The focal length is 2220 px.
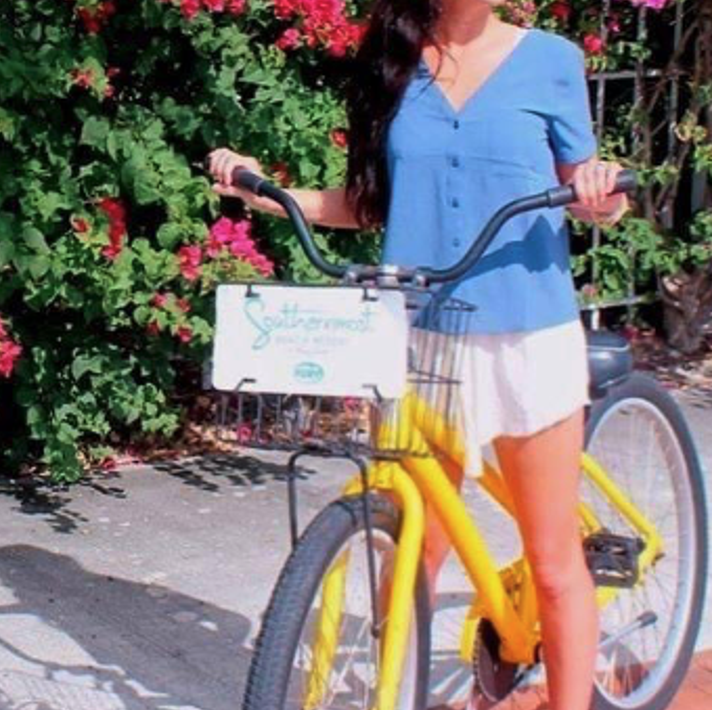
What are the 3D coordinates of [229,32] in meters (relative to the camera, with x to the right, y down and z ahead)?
(-0.35, -0.89, 6.11)

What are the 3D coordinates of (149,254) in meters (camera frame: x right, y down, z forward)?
(-0.56, -0.27, 6.01)

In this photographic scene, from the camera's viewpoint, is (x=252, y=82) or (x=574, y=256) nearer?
(x=252, y=82)

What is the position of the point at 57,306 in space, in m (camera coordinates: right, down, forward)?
(-0.84, -0.14, 6.27)

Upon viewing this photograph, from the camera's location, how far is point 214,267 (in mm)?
5980

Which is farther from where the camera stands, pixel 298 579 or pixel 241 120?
pixel 241 120

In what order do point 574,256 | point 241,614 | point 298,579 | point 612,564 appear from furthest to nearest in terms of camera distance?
point 574,256, point 241,614, point 612,564, point 298,579

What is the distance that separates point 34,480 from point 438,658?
1766 millimetres

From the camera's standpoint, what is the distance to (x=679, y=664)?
5.10 metres

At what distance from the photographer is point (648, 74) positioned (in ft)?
26.6

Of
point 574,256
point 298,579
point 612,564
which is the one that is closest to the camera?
point 298,579

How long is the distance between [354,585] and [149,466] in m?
2.95

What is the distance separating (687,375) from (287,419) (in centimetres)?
456

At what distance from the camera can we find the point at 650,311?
868cm

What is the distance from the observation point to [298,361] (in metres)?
3.80

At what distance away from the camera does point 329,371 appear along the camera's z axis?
3.80 meters

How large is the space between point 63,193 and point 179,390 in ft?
4.25

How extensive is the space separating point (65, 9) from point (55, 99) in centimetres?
25

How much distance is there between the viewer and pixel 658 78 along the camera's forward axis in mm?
8131

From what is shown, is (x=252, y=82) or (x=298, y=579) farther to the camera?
(x=252, y=82)

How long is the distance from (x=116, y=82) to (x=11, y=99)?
1.19 feet

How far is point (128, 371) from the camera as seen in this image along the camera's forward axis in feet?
20.9

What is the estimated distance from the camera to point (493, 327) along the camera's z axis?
412 centimetres
